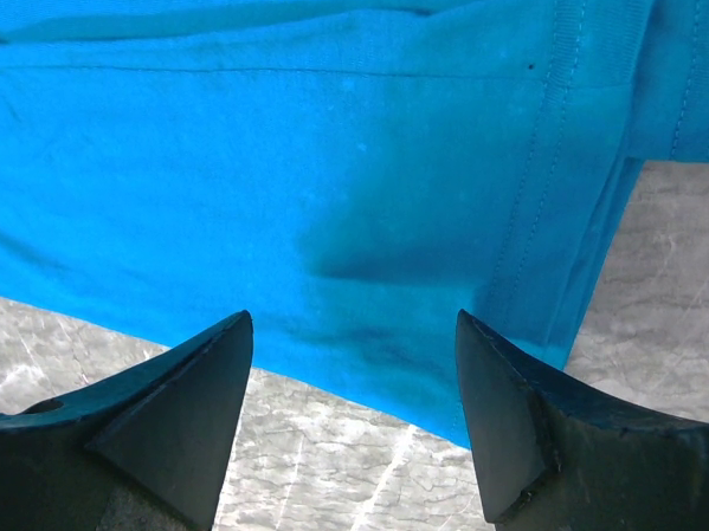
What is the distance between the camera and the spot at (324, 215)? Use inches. I'd say 6.0 in.
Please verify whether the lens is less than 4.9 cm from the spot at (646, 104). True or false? false
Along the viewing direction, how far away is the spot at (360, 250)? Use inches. It's about 6.1 in away.
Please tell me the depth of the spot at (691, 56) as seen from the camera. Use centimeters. Around 10.0 cm.
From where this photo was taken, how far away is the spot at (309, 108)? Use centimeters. It's 13.7 cm away.
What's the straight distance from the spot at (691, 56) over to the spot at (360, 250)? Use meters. Approximately 0.100 m.
